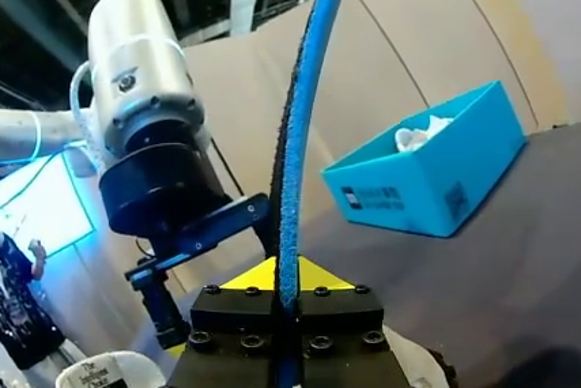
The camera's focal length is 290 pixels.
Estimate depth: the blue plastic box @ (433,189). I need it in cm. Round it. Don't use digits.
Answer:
thirty-five centimetres
